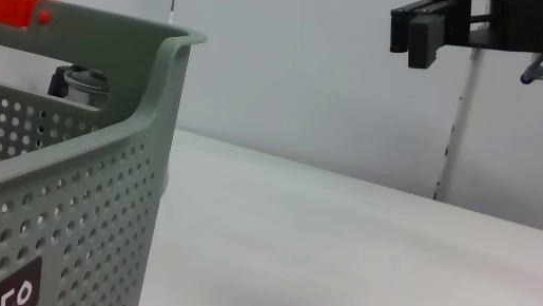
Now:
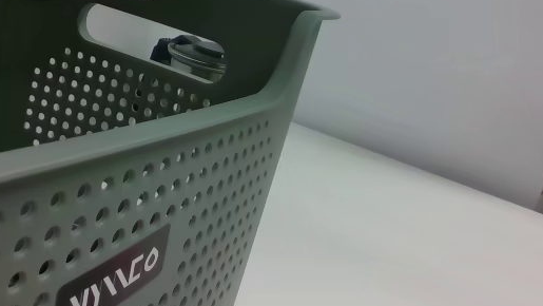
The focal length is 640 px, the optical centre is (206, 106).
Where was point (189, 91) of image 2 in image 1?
[77, 119]
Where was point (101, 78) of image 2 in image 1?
out of view
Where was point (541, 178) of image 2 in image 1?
[434, 168]
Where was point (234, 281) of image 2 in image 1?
[130, 301]
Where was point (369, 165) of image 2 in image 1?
[276, 170]
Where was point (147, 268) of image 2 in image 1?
[20, 302]
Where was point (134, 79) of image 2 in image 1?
[22, 112]
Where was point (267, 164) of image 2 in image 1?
[149, 184]
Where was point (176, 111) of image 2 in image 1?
[66, 140]
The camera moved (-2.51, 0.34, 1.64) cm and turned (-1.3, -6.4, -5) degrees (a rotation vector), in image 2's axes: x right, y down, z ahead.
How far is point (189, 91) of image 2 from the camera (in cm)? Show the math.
In image 1: (77, 119)
Lens distortion: small
With the camera's turn undone = (77, 119) rotated by (1.3, 6.4, 5) degrees = (150, 96)
Parallax in x = 150 − 189 = -39 px
Pixels from centre = 150 − 206 = -56 px
Depth = (focal length × move right − pixels from centre × move ahead) / parallax = (640 × (-2.51) − (-56) × 1.64) / (-39) = (-1606.4 − (-91.84)) / (-39) = -1514.56 / (-39) = 38.8 cm
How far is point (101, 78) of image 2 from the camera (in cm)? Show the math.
In image 1: out of view, so can't triangulate
Estimated depth ≈ 43.0 cm
